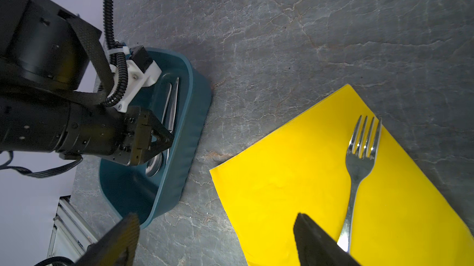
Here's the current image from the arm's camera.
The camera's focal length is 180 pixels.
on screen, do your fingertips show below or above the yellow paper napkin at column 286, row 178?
Below
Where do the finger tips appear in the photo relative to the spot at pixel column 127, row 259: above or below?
Above
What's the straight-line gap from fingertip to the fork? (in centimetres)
16.8 cm
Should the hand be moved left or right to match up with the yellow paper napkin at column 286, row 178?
Right
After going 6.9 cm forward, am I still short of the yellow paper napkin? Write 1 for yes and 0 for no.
1
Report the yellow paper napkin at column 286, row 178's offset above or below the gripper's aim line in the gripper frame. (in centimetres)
Down by 6.8 cm
